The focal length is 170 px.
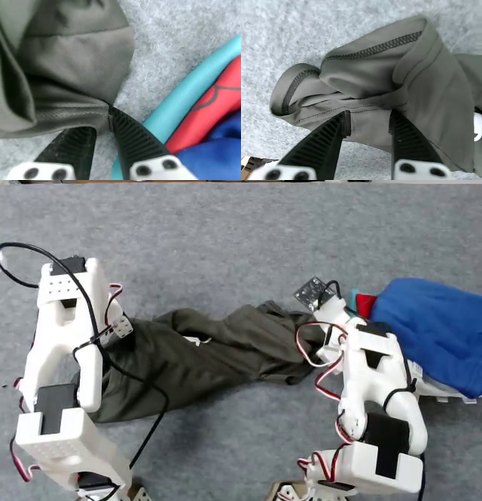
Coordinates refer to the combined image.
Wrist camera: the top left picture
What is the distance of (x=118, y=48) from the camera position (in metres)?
0.108

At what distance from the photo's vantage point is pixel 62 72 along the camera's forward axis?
0.332 ft

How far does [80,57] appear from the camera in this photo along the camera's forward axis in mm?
102

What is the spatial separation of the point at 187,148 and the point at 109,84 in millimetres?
59

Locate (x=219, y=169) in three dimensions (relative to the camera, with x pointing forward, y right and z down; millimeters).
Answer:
(79, 47, 38)

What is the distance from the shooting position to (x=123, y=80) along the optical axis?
0.387 ft

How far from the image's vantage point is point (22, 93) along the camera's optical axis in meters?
0.095

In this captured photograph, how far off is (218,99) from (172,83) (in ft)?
0.109

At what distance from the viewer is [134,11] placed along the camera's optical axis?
0.356 ft

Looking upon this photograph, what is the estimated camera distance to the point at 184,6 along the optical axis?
0.115m

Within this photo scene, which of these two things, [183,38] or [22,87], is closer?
[22,87]

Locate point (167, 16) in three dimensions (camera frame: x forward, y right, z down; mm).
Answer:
(114, 32, -47)

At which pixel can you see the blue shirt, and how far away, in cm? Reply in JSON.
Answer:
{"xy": [214, 153], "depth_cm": 8.5}

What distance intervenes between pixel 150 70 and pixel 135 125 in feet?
0.136

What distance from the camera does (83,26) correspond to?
9.9cm

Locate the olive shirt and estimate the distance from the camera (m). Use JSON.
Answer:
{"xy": [67, 60], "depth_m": 0.101}

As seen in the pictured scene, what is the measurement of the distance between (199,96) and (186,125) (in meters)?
0.023

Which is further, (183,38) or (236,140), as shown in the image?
(183,38)
